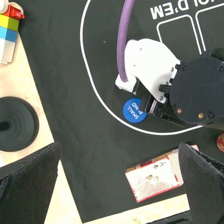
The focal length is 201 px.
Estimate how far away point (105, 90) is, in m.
0.399
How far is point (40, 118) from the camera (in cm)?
40.2
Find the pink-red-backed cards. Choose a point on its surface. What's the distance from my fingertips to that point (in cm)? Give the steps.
Where the fingertips would meet: pixel (119, 146), depth ≈ 14.8 cm
Pink-red-backed cards: pixel (157, 175), depth ≈ 39.3 cm
Forward = object depth - fingertip depth = 39.3 - 14.8 = 24.5 cm
Right of the fingertips ≈ 6.2 cm
Down from the fingertips ≈ 9.7 cm
Distance = sqrt(forward^2 + right^2 + down^2) = sqrt(24.5^2 + 6.2^2 + 9.7^2) = 27.1 cm
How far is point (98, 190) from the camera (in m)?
0.416
